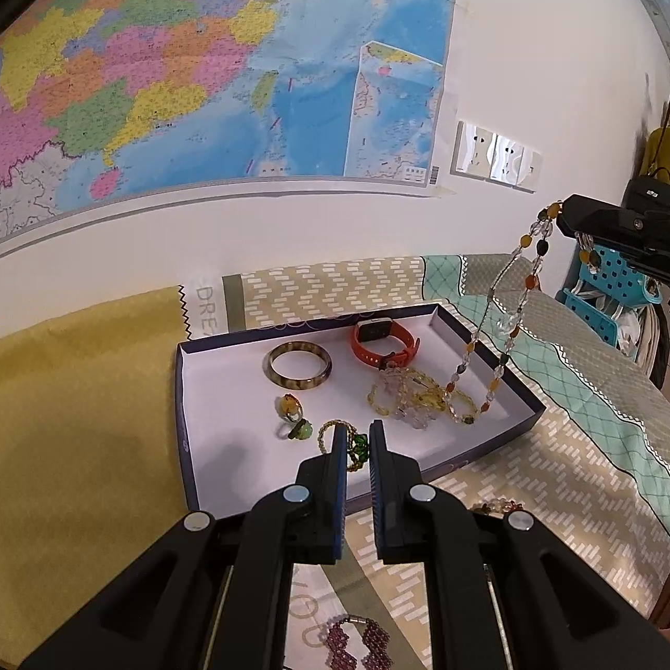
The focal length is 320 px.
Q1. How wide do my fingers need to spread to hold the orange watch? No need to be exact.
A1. I'd estimate 7 centimetres.

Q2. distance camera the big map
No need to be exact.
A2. The camera is 21 centimetres from the big map.

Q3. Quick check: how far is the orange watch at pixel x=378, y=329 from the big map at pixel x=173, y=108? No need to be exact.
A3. I get 33 centimetres.

